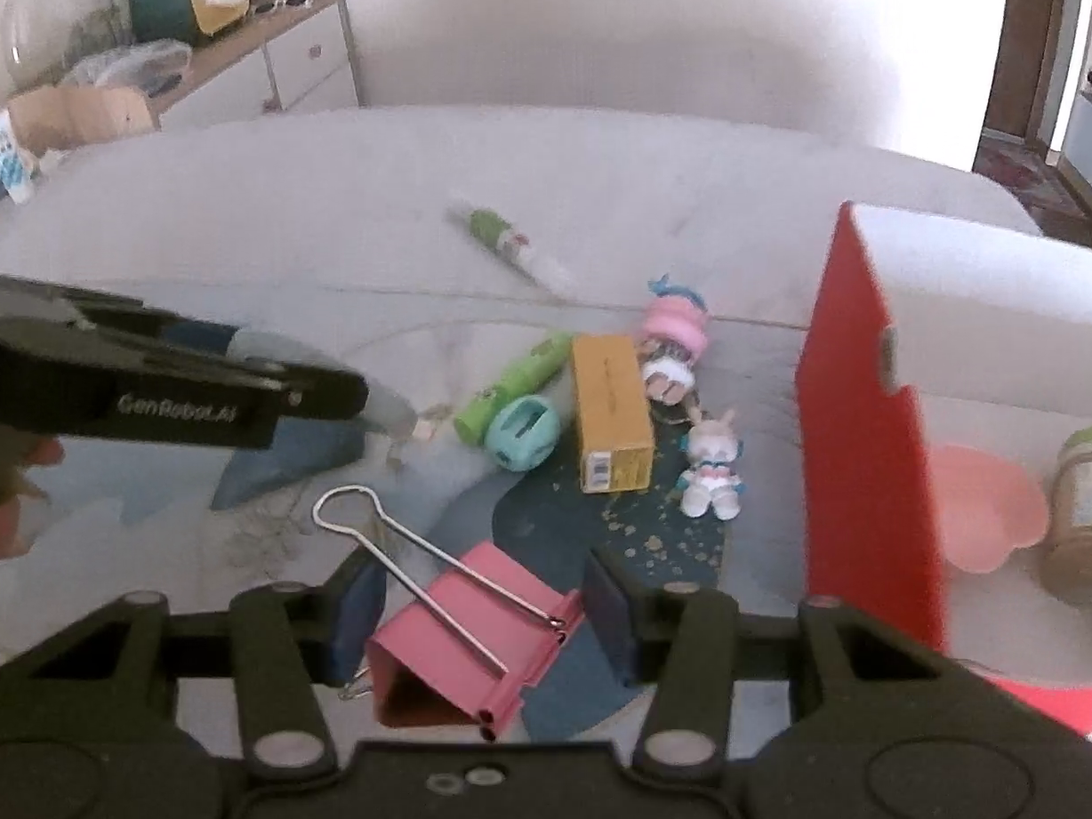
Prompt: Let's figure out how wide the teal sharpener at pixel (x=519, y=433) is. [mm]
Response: 38 millimetres

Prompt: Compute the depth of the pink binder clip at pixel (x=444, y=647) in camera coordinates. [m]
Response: Its depth is about 0.123 metres.

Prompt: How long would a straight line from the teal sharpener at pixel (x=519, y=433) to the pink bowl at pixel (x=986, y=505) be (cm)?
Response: Looks like 21.5 centimetres.

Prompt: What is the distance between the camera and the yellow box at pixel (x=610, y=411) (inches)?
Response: Somewhere near 10.9 inches.

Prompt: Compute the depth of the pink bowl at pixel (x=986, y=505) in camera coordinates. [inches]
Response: Roughly 8.8 inches from the viewpoint.

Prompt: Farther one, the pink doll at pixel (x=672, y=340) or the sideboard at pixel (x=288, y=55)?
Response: That would be the sideboard.

